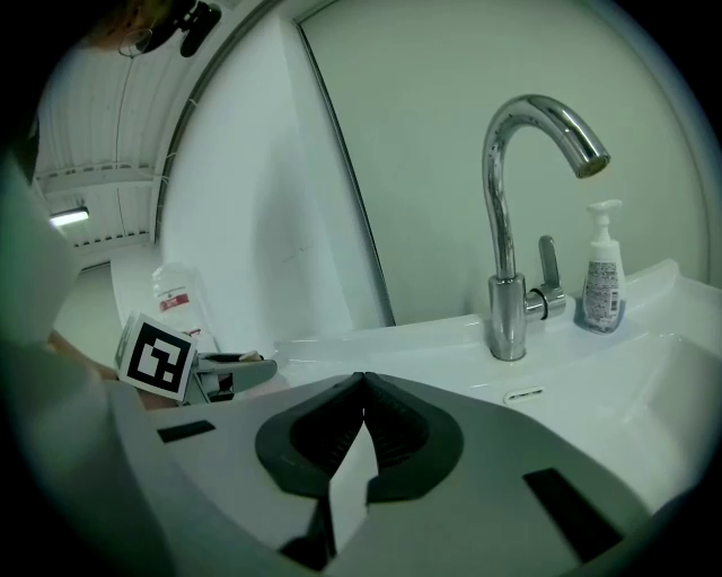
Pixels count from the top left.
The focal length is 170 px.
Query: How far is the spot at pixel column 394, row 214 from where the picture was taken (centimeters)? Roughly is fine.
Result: Somewhere near 39 cm.
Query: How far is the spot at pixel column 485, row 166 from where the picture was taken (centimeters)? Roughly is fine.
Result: Somewhere near 13 cm.
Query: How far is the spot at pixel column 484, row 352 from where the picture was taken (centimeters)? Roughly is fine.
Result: Somewhere near 21 cm.
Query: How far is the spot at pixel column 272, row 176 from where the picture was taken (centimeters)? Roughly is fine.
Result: Somewhere near 34 cm.
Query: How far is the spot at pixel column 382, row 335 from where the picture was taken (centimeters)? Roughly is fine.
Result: Somewhere near 31 cm.
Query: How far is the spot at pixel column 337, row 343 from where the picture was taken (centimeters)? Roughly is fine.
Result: Somewhere near 34 cm.
